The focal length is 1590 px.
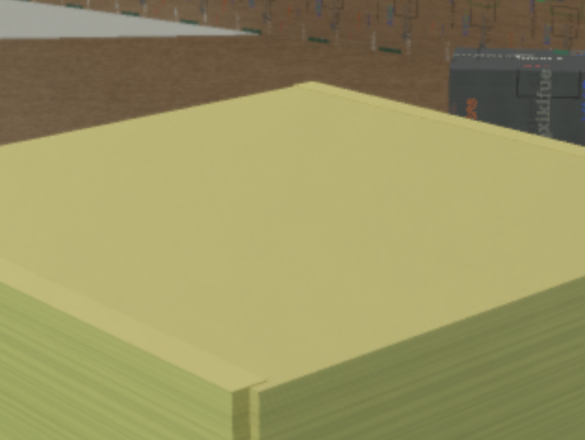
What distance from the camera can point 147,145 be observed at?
617 millimetres

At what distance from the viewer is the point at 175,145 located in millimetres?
617

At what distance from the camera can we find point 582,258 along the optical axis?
0.48 m

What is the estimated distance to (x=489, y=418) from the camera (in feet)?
1.49

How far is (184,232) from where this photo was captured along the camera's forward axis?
51.3 cm
